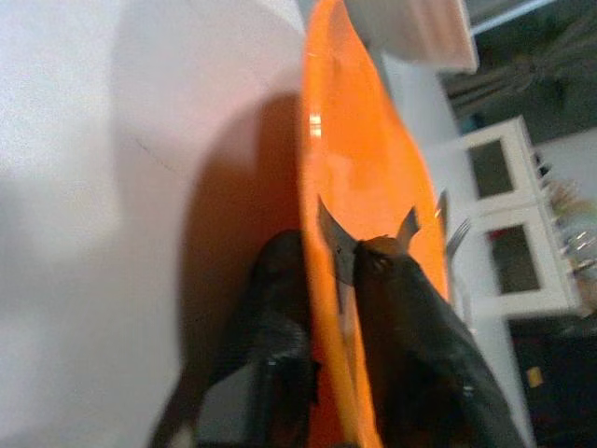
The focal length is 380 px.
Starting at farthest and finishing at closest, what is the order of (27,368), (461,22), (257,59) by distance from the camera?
(461,22) → (257,59) → (27,368)

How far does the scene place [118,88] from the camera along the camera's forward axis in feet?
0.259

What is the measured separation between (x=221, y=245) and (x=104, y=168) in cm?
3.0

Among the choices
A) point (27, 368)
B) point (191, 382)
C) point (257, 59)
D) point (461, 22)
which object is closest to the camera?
point (27, 368)

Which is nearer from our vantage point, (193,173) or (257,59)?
(193,173)

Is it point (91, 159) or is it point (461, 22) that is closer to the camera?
point (91, 159)

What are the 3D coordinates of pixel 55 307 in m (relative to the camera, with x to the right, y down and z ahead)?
(-0.039, 0.013, 0.061)

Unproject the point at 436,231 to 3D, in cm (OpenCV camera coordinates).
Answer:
(8.8, 0.5, 24.9)

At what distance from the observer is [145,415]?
0.068 meters

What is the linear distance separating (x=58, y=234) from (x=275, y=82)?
0.315 ft

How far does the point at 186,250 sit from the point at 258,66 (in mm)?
76

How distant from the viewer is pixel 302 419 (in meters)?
0.069

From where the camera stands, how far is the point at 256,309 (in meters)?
0.073

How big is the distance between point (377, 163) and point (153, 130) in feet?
0.418

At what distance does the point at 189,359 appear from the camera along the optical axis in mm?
77

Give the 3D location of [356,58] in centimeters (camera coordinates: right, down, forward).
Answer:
(2.5, -7.6, 17.5)

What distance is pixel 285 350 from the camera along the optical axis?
64 mm

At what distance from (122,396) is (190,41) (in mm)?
87

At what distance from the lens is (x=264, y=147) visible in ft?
0.395

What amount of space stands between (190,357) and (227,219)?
3.4 cm

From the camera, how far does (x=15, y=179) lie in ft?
0.192

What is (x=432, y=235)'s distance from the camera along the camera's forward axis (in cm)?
24.3
